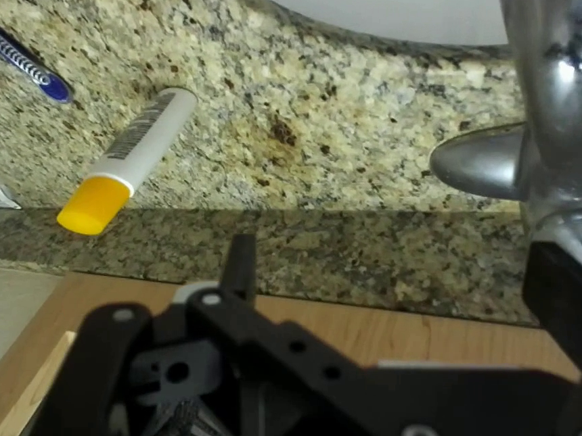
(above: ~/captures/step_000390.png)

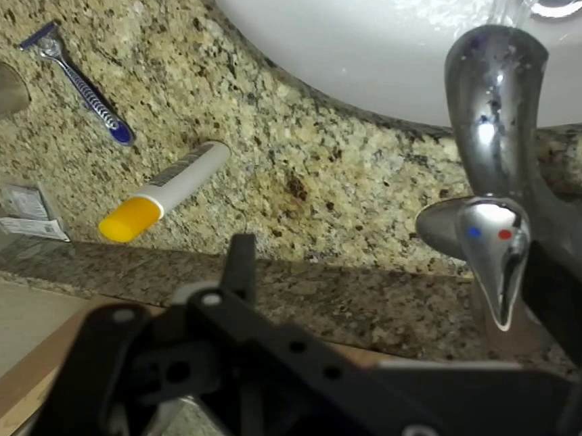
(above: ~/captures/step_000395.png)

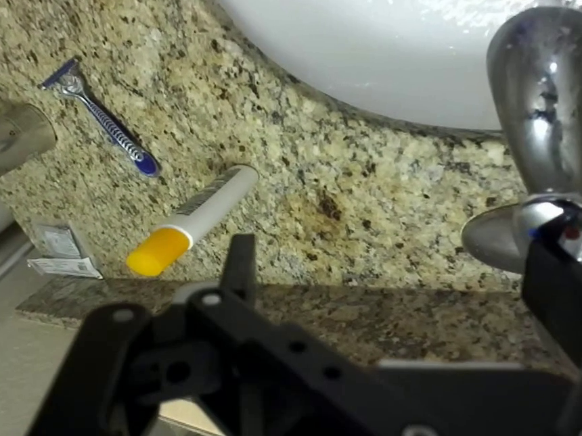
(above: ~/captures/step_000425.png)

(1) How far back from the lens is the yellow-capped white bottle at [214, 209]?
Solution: ~13.8 inches
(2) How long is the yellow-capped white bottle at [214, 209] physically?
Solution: ~4.6 inches
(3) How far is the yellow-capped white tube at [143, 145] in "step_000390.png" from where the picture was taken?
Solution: ~11.8 inches
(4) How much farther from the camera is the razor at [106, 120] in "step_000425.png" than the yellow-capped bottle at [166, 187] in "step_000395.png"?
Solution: 3.6 inches
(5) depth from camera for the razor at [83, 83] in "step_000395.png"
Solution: ~17.8 inches
